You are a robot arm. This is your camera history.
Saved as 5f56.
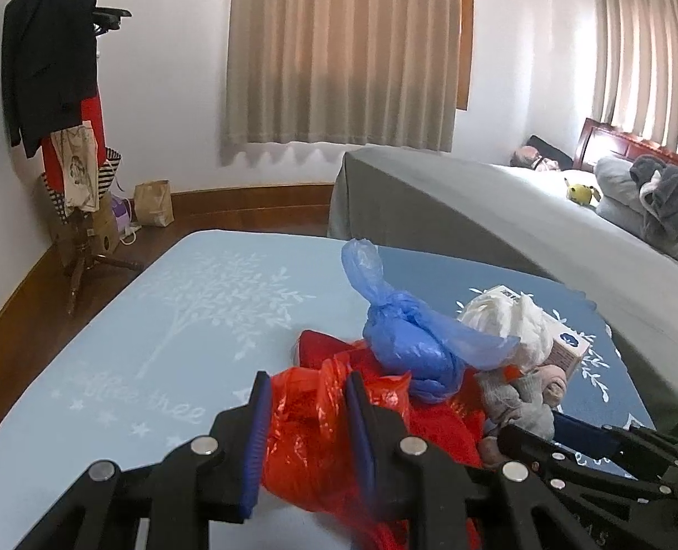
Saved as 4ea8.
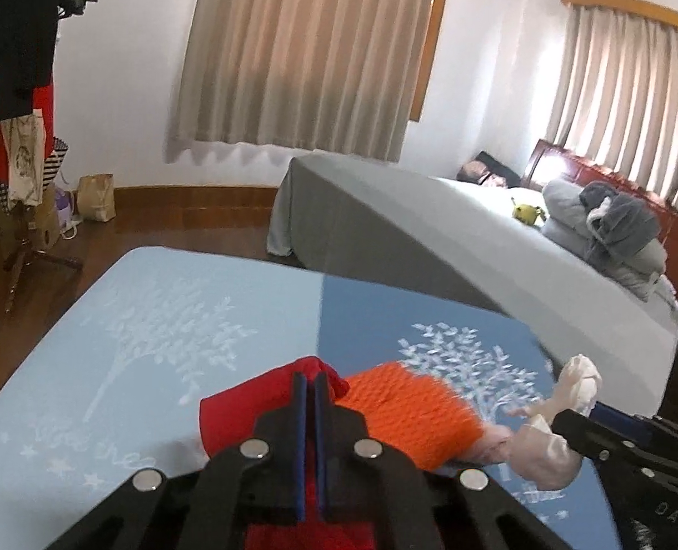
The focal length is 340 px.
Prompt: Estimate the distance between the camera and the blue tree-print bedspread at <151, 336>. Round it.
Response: approximately 1 foot

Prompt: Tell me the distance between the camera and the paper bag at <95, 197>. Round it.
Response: approximately 5 feet

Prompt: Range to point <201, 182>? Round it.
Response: approximately 6 feet

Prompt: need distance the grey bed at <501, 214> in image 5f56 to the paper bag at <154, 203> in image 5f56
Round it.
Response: approximately 6 feet

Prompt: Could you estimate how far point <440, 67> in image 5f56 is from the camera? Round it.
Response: approximately 6 feet

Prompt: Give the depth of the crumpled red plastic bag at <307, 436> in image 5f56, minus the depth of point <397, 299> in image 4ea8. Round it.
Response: -1 foot

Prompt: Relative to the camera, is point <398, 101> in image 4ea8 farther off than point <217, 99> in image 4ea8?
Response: yes

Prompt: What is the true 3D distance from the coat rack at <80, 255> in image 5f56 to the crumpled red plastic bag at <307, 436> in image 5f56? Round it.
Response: approximately 5 feet

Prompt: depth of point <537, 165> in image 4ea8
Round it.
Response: approximately 8 feet

